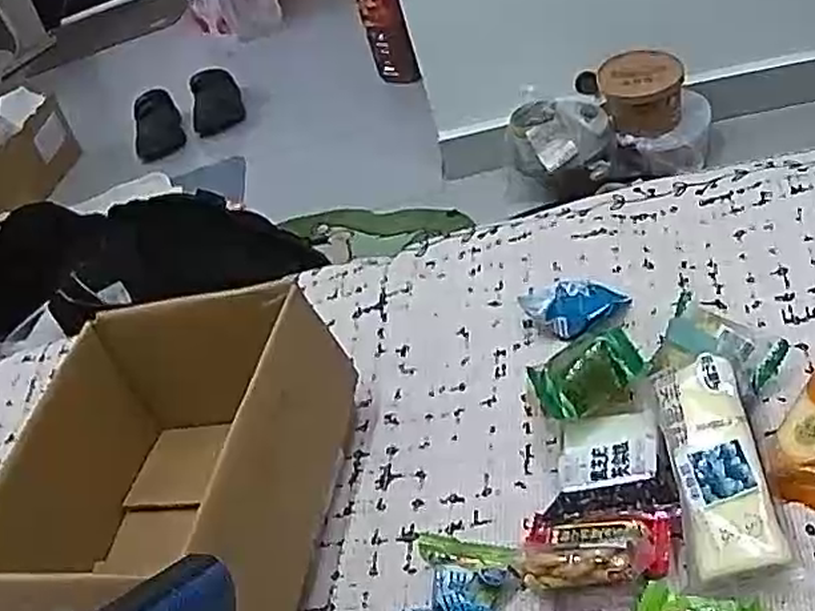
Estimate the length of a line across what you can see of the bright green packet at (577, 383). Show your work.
Real span ≈ 5.6 cm
Edge pixels: (540, 402), (638, 354)
Span in pixels = √((638 − 540)² + (402 − 354)²) = 109 px
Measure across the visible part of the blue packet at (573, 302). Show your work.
Real span ≈ 4.8 cm
Edge pixels: (535, 324), (605, 285)
Span in pixels = √((605 − 535)² + (324 − 285)²) = 80 px
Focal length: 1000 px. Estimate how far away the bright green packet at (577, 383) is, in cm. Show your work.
Distance = focal length × real span / span in pixels = 1000 × 5.6 / 109 = 51.4 cm
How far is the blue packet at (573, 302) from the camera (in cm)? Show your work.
Distance = focal length × real span / span in pixels = 1000 × 4.8 / 80 = 60.0 cm
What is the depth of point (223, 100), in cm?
210.2
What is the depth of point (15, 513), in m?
0.490
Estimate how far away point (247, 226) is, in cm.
148.2
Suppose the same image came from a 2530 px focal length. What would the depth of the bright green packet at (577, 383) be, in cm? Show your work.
Distance = focal length × real span / span in pixels = 2530 × 5.6 / 109 = 130.0 cm
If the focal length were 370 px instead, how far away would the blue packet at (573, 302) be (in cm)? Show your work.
Distance = focal length × real span / span in pixels = 370 × 4.8 / 80 = 22.2 cm
